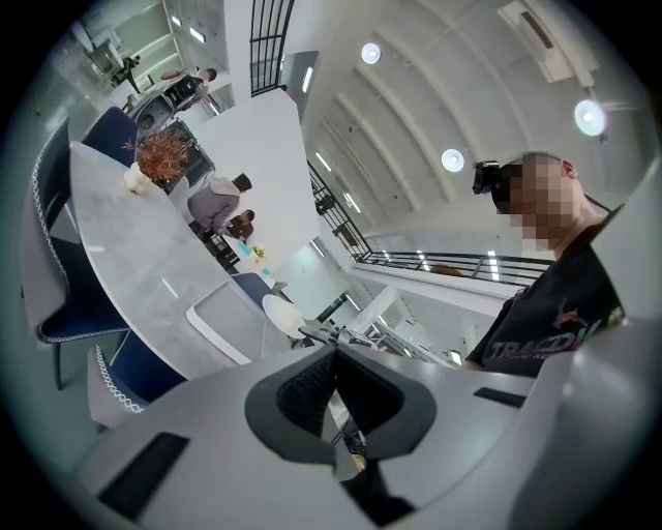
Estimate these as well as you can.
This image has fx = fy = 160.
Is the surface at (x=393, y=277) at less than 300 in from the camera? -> Yes
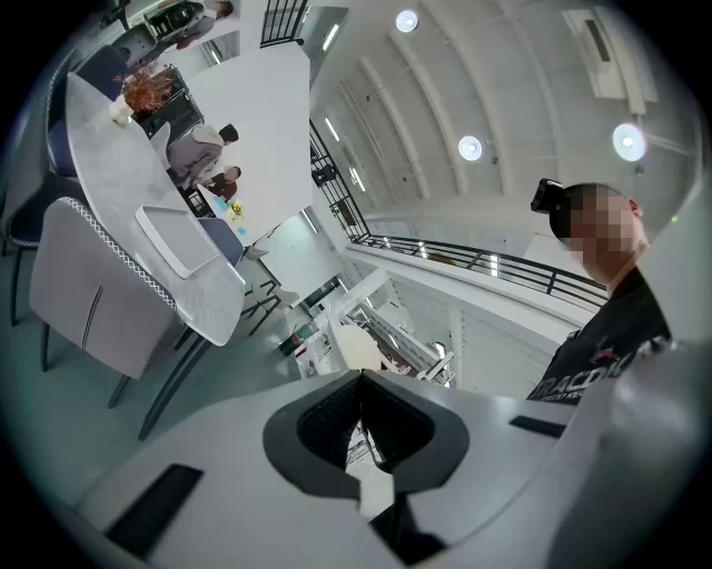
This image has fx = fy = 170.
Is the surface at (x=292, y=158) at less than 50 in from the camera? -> No
